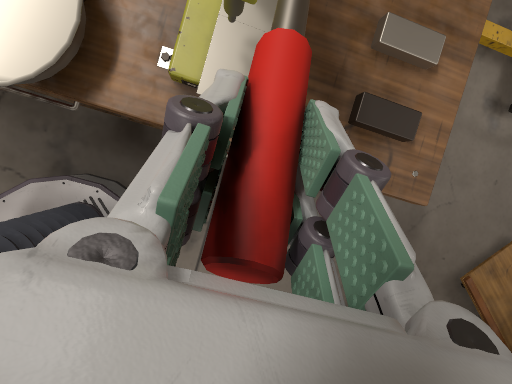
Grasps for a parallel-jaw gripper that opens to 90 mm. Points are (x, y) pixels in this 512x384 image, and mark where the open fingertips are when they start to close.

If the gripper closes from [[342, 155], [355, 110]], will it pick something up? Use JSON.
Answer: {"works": false, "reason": "finger_hits_object"}

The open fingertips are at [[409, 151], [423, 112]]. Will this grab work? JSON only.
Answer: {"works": false, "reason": "slips"}

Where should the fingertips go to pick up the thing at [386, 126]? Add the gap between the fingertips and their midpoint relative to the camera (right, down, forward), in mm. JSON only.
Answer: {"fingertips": [[375, 142], [393, 97]], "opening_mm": 81, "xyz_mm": [218, -123, 514]}

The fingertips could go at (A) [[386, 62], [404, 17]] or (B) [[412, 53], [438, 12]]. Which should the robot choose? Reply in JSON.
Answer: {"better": "A", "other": "finger_hits_object"}

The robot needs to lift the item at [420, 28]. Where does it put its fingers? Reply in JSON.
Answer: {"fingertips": [[388, 65], [397, 13]]}

